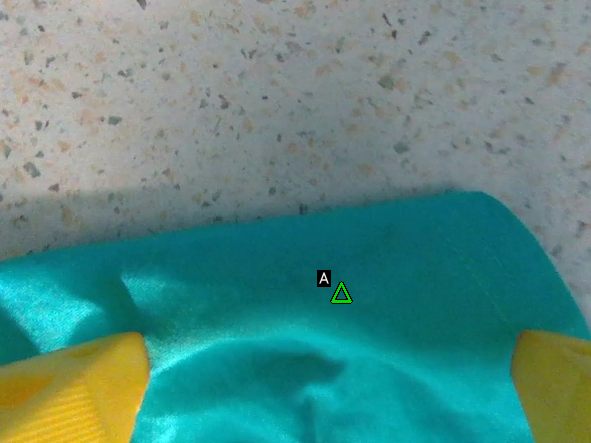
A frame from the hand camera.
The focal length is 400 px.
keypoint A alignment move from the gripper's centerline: Right: 0.3cm / up: 0.7cm.
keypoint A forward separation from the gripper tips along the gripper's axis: 1.3cm.
